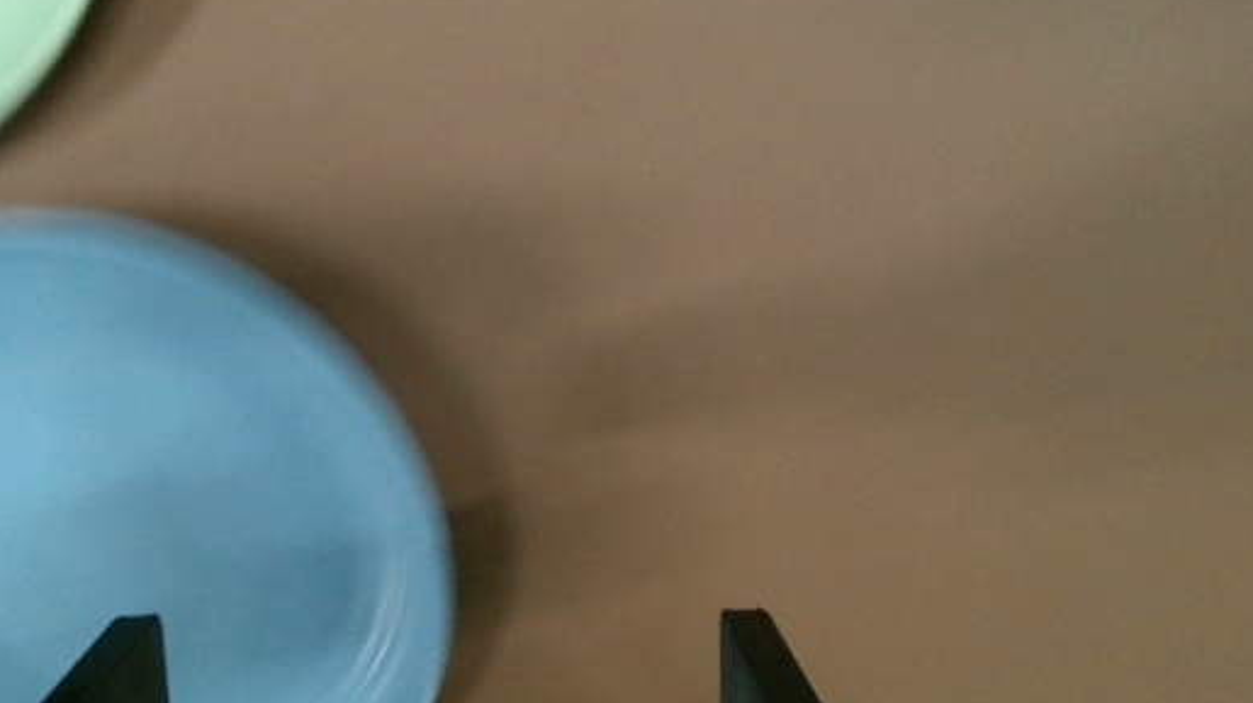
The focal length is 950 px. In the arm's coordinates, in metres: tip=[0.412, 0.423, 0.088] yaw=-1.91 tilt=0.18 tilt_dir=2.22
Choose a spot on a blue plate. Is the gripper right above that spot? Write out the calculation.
Blue plate: at (20, 499)
Going straight down, the gripper lands at: (501, 408)
Gap right in the image ≈ -0.144 m
Gap up in the image ≈ -0.033 m
Image right, in the arm's axes = (cos(yaw), sin(yaw)) = (cos(-1.91), sin(-1.91)) = (-0.333, -0.943)
Image up, in the arm's axes = (-sin(yaw), cos(yaw)) = (0.943, -0.333)
Move = gap right × image right + gap up × image up = -0.144 × (-0.333, -0.943) + (-0.033) × (0.943, -0.333) = (0.017, 0.147) m
Target = tip + move = (0.412, 0.423) + (0.017, 0.147) = (0.429, 0.570) m
Length of the move = √(0.017² + 0.147²) = 0.148 m
Lined up (within 0.02 m)? 0.148 ≥ 0.02, so no
